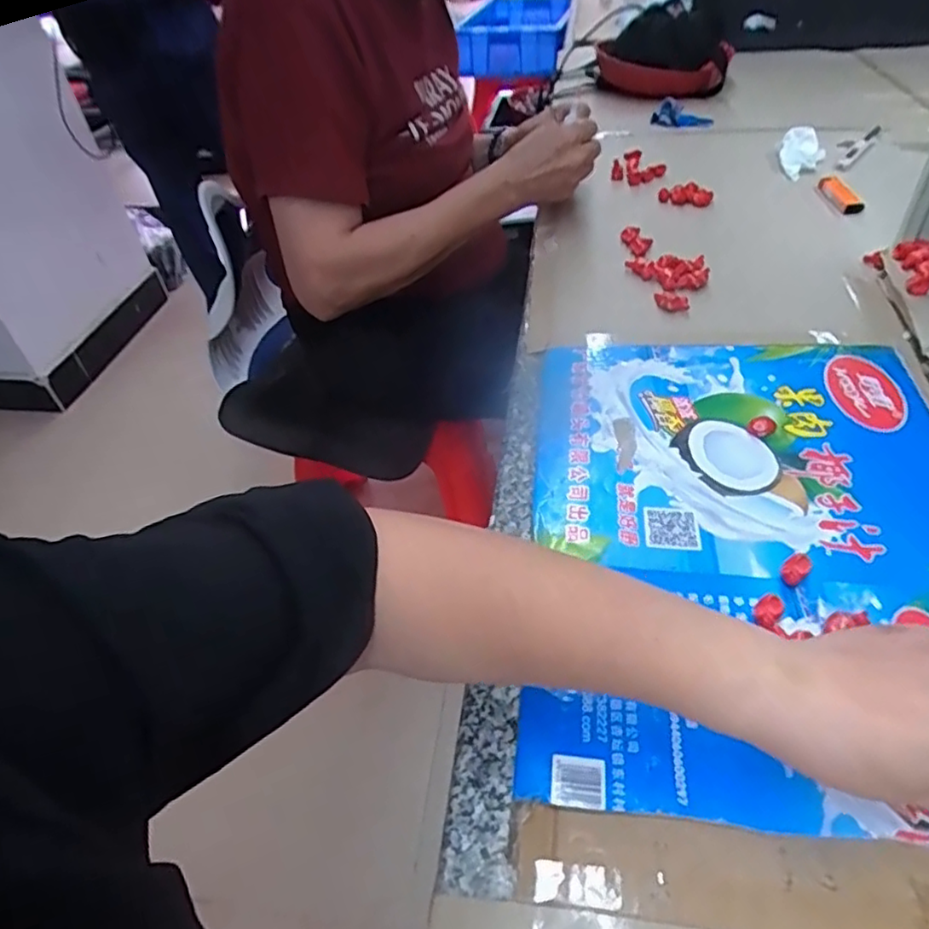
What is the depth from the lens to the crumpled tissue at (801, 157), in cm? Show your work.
Edges: (796, 126), (796, 181)
True span parallel to the image plane ≈ 7.1 cm
Span in pixels = 181 - 126 = 55 px
Focal length ≈ 630 px
Distance from the camera = focal length · true span / span in pixels = 630 · 7.1 / 55 = 81.3 cm
